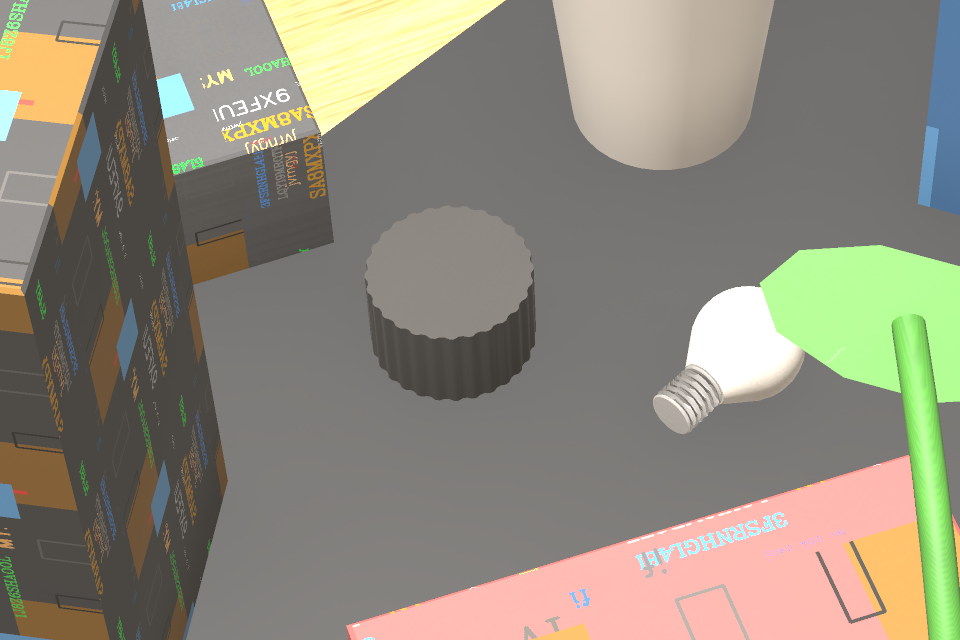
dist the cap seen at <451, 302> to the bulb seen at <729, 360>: 0.07 metres
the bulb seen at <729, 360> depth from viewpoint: 0.75 metres
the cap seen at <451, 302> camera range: 0.76 metres
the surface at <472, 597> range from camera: 0.52 metres
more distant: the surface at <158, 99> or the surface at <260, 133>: the surface at <260, 133>
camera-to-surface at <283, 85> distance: 0.78 metres
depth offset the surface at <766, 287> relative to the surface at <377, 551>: -0.37 metres
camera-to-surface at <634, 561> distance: 0.52 metres
